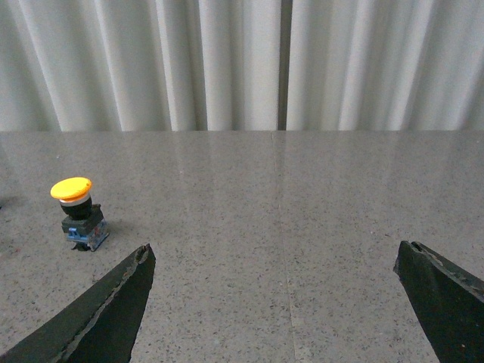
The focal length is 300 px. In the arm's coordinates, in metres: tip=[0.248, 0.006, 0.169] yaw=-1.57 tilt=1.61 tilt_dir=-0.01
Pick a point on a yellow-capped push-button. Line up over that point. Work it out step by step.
Yellow-capped push-button: pixel (71, 189)
Going straight down, the gripper lands: below the picture
Offset right in the picture ≈ -0.182 m
Offset up in the picture ≈ 0.186 m
Picture right, in the arm's axes = (cos(yaw), sin(yaw)) = (cos(-1.57), sin(-1.57)) = (0.001, -1.000)
Picture up, in the arm's axes = (-sin(yaw), cos(yaw)) = (1.000, 0.001)
Move = offset right × picture right + offset up × picture up = -0.182 × (0.001, -1.000) + 0.186 × (1.000, 0.001) = (0.186, 0.182) m
Goal = tip + move = (0.248, 0.006) + (0.186, 0.182) = (0.434, 0.188) m
Distance to move = √(0.186² + 0.182²) = 0.260 m
Already lined up (within 0.02 m)? 0.260 ≥ 0.02, so no
